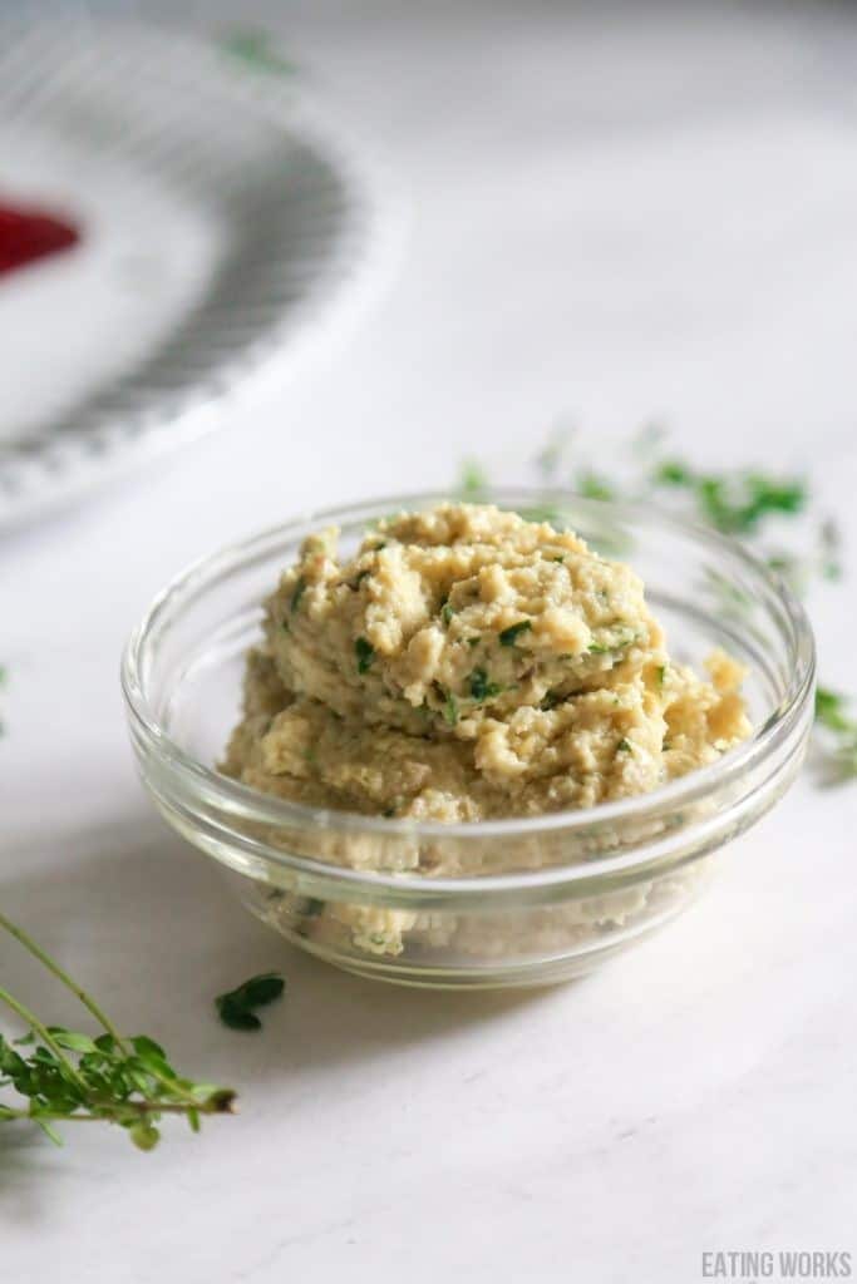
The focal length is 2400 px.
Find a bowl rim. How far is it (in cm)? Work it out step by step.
Location: (466, 831)
Endpoints: (126, 702), (809, 687)
Apparent size = sqrt((809 - 126)**2 + (702 - 687)**2) = 683 px
Real size ~ 9.0 cm
Depth = focal length * real size / apparent size = 2400 * 9.0 / 683 = 31.6 cm
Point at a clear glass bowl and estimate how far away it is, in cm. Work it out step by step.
Location: (513, 860)
Endpoints: (153, 794), (806, 742)
Apparent size = sqrt((806 - 153)**2 + (794 - 742)**2) = 655 px
Real size ~ 8.5 cm
Depth = focal length * real size / apparent size = 2400 * 8.5 / 655 = 31.1 cm
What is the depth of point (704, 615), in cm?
37.1
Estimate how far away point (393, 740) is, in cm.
31.7
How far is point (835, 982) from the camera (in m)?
0.326
